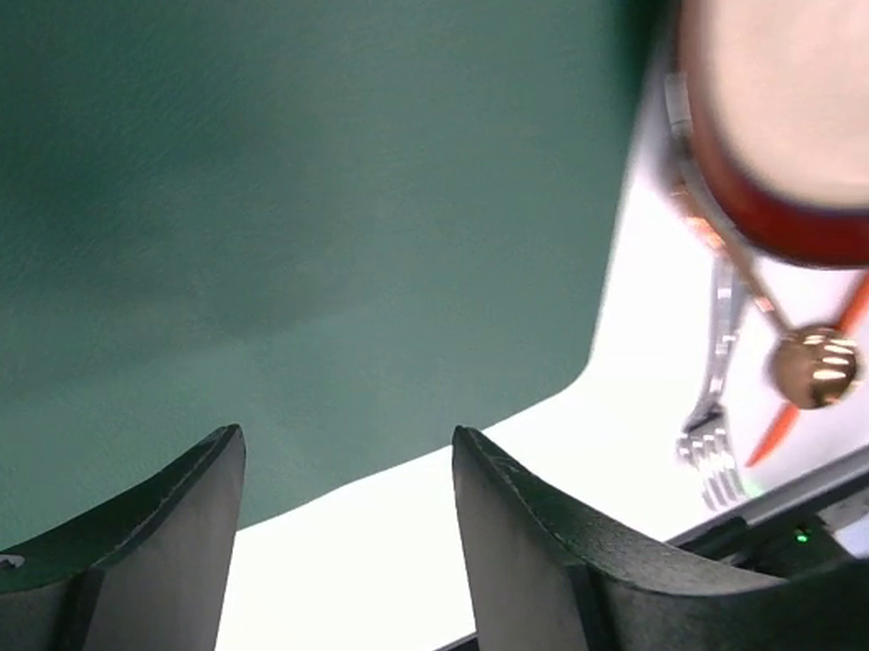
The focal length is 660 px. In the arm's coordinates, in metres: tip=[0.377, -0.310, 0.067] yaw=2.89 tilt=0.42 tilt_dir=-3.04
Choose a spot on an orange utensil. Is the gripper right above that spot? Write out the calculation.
Orange utensil: at (868, 286)
Going straight down, the gripper lands at: (272, 314)
Offset right in the picture ~ 0.262 m
Offset up in the picture ~ -0.056 m (measured parallel to the ground, though from here the point appears above the landing spot)
Picture right, in the arm's axes = (cos(yaw), sin(yaw)) = (cos(2.89), sin(2.89)) = (-0.969, 0.249)
Picture up, in the arm's axes = (-sin(yaw), cos(yaw)) = (-0.249, -0.969)
Move = offset right * picture right + offset up * picture up = 0.262 * (-0.969, 0.249) + (-0.056) * (-0.249, -0.969) = (-0.240, 0.120) m
Target = tip + move = (0.377, -0.310) + (-0.240, 0.120) = (0.137, -0.190) m
Distance to move = sqrt((-0.240)**2 + 0.120**2) = 0.268 m
Lined up (within 0.02 m)? 0.268 >= 0.02, so no
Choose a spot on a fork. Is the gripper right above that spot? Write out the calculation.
Fork: at (705, 447)
Going straight down, the gripper lands at: (272, 314)
Offset right in the picture ~ 0.216 m
Offset up in the picture ~ -0.147 m
Picture right, in the arm's axes = (cos(yaw), sin(yaw)) = (cos(2.89), sin(2.89)) = (-0.969, 0.249)
Picture up, in the arm's axes = (-sin(yaw), cos(yaw)) = (-0.249, -0.969)
Move = offset right * picture right + offset up * picture up = 0.216 * (-0.969, 0.249) + (-0.147) * (-0.249, -0.969) = (-0.173, 0.196) m
Target = tip + move = (0.377, -0.310) + (-0.173, 0.196) = (0.204, -0.114) m
Distance to move = sqrt((-0.173)**2 + 0.196**2) = 0.261 m
Lined up (within 0.02 m)? 0.261 >= 0.02, so no
